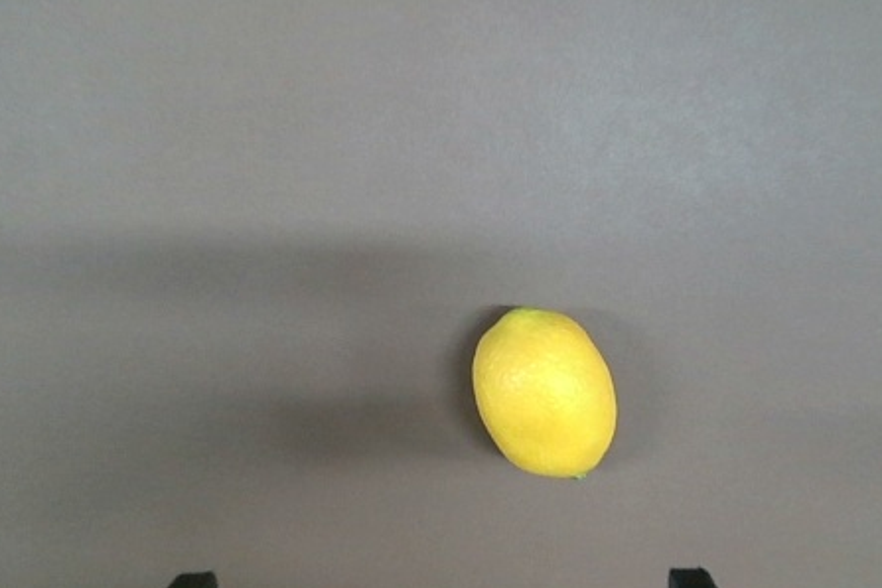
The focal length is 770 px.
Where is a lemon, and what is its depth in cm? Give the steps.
Position in the image: (543, 393)
Edges: (544, 310), (544, 476)
Apparent size = 476 - 310 = 166 px
Actual size ~ 7.6 cm
Depth = focal length * actual size / apparent size = 770 * 7.6 / 166 = 35.3 cm
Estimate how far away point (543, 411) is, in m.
0.336
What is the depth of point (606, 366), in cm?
38.8
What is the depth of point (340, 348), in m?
0.388
